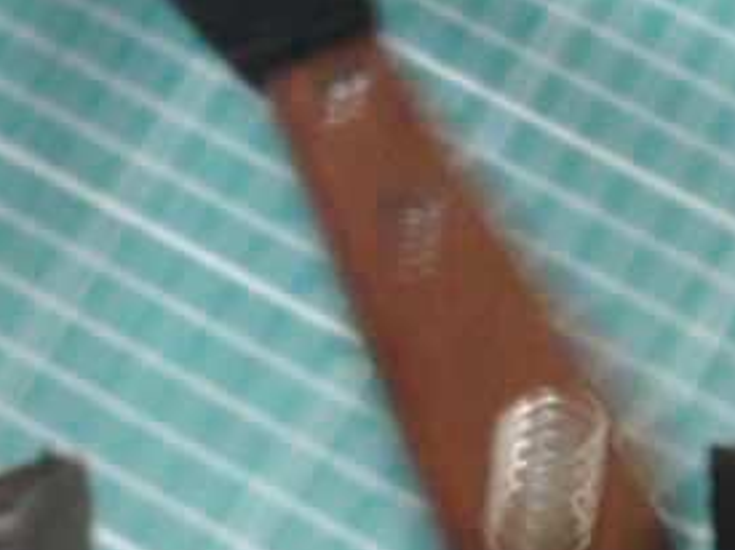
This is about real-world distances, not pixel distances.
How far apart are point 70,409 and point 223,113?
61 mm

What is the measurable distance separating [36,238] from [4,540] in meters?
0.182

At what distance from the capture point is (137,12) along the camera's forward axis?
319 millimetres

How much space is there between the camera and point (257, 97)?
1.030 feet

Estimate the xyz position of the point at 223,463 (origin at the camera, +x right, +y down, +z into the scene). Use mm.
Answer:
(-25, 33, 294)

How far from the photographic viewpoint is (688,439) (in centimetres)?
29.5

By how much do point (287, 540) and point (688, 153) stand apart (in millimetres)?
101

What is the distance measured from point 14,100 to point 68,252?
0.031 metres

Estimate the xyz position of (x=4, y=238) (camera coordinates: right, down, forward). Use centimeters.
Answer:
(-6.4, -0.6, 30.6)

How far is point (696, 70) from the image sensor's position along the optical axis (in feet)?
1.030

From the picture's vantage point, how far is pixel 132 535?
0.291 meters

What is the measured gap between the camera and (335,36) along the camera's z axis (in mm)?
303

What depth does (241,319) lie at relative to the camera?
30.2cm

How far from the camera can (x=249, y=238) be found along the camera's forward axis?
12.07 inches

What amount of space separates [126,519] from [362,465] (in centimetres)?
4.1

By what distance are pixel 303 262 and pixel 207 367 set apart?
0.025 m

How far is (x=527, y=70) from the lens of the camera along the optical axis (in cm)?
31.4

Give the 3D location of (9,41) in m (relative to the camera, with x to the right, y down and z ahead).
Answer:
(-0.065, -0.042, 0.317)
